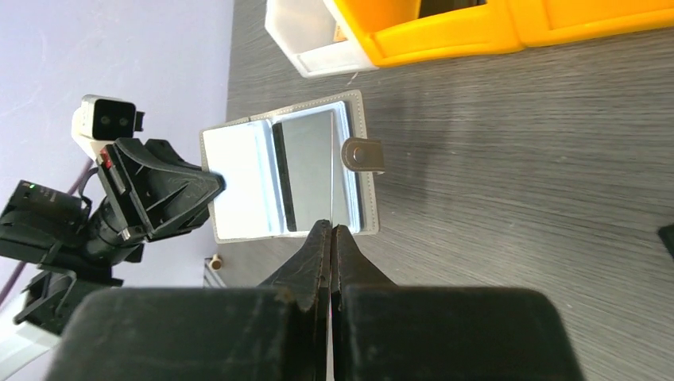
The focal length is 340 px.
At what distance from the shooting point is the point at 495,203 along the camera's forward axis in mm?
223

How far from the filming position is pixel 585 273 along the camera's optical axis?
18.1cm

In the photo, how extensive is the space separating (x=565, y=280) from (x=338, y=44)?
23.7cm

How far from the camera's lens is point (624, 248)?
0.549 ft

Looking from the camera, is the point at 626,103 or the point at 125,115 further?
the point at 125,115

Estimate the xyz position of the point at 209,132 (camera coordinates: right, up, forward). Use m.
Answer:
(-0.112, 0.051, 0.296)

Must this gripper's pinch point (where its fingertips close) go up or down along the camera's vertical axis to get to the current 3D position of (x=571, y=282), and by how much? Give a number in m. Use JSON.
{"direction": "down", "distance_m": 0.033}

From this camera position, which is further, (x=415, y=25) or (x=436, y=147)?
(x=436, y=147)

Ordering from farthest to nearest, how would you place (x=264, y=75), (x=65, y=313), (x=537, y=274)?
(x=264, y=75)
(x=65, y=313)
(x=537, y=274)

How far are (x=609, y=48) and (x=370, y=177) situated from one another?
0.148 m

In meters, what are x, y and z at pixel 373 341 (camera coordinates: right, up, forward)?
(0.003, -0.014, 0.031)

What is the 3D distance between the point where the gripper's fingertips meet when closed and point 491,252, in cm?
13.0

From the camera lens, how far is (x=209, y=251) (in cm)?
79.4

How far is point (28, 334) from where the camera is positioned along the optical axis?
343 mm

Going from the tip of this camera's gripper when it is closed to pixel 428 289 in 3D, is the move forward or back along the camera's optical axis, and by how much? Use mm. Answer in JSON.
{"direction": "back", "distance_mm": 115}

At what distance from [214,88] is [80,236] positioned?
481mm

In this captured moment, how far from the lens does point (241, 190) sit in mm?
287

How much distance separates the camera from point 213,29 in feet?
2.340

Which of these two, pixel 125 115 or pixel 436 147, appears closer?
pixel 436 147

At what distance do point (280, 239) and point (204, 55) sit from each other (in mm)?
465

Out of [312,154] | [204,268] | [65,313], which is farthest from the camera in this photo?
[204,268]

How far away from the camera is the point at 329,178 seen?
0.826ft

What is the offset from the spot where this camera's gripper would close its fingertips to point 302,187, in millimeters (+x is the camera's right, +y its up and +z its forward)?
(-25, 20, 112)

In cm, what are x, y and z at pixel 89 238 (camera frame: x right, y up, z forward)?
(-25.1, -4.7, 34.2)

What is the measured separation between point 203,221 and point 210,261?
0.477 meters

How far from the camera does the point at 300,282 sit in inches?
3.23

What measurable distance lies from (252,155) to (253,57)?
1.194 feet
